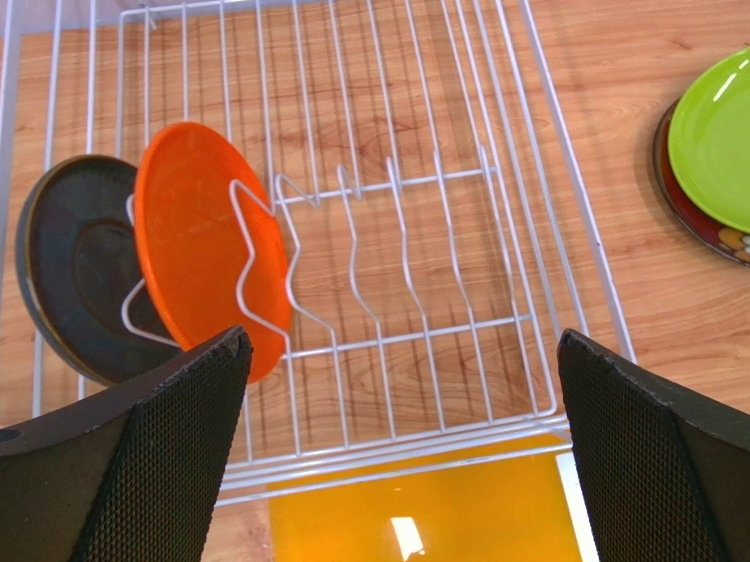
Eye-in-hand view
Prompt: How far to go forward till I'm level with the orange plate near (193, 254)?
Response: 3.8 inches more.

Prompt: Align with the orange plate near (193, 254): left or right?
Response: Left!

